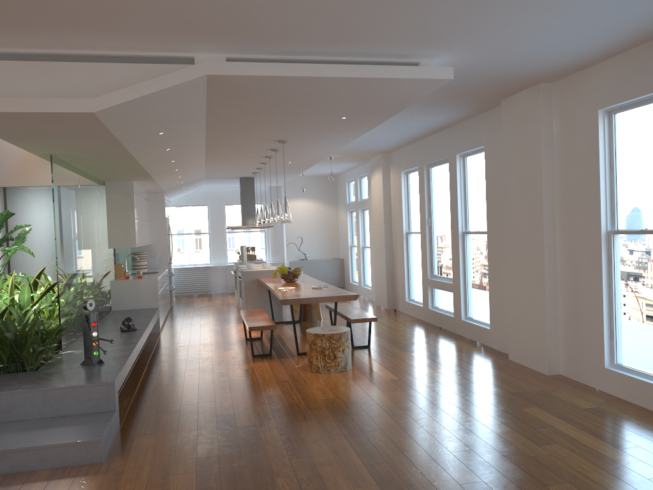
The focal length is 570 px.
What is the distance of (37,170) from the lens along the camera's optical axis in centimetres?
860

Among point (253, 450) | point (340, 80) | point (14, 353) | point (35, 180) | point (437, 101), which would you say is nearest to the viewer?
point (253, 450)

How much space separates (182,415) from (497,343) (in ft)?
11.9

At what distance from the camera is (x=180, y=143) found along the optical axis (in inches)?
241

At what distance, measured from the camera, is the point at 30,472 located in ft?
11.6

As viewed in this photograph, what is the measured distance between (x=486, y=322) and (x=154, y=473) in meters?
4.51

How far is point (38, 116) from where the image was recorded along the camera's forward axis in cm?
374

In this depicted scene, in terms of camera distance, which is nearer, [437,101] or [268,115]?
[268,115]

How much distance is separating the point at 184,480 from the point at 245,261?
24.8 feet

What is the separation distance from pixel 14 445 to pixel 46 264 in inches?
225

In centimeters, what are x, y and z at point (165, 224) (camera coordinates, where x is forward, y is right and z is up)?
(1086, -309, 39)

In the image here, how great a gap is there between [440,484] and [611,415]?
1.75 meters

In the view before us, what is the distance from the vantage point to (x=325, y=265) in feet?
43.4

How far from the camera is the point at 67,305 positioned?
5737mm

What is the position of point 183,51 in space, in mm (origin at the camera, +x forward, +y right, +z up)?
(3889, -985, 1331)

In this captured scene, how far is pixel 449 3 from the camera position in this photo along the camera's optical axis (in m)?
3.23

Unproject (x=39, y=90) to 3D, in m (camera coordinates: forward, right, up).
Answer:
(3.73, -1.89, 1.02)

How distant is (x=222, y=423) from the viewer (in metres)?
4.30

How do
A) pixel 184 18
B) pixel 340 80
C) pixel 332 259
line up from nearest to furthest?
pixel 184 18
pixel 340 80
pixel 332 259

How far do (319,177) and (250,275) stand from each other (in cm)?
517

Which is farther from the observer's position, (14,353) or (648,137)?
(14,353)

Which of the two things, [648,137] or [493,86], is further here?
[493,86]

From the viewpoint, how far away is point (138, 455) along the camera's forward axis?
148 inches
